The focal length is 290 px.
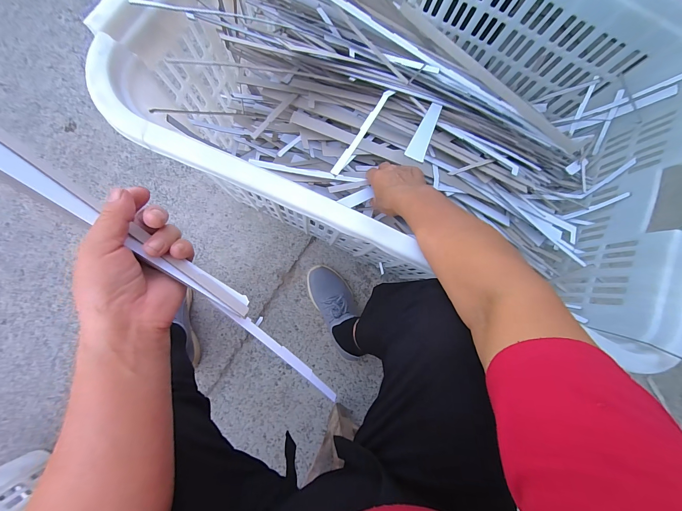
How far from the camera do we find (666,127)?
510mm

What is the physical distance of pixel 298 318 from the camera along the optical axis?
2.361 ft

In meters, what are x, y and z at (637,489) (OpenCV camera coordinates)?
(0.128, 0.101, 0.125)

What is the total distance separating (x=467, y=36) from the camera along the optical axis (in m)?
0.601

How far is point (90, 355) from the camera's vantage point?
0.205 metres

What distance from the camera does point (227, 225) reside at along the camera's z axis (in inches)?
28.08

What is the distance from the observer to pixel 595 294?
49.5 centimetres

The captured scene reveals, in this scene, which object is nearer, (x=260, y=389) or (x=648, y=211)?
(x=648, y=211)

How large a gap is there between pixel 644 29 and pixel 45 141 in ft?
3.930

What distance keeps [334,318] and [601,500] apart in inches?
20.39

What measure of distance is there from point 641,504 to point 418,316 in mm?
219

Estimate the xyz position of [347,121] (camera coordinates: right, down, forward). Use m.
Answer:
(0.013, -0.251, 0.543)

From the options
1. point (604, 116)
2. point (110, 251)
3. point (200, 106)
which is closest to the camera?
point (110, 251)

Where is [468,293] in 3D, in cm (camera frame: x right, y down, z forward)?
(12.0, 3.6, 27.3)

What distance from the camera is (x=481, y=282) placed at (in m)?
0.258

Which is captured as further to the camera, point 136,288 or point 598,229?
point 598,229

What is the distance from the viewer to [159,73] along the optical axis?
403mm

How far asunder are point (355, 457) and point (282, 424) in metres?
0.370

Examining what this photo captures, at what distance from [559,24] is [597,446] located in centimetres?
68.2

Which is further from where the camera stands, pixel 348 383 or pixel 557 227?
pixel 348 383

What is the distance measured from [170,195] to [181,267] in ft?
1.764

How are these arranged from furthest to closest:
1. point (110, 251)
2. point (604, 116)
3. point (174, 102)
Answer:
point (604, 116) > point (174, 102) > point (110, 251)

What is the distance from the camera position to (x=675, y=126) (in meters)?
0.496
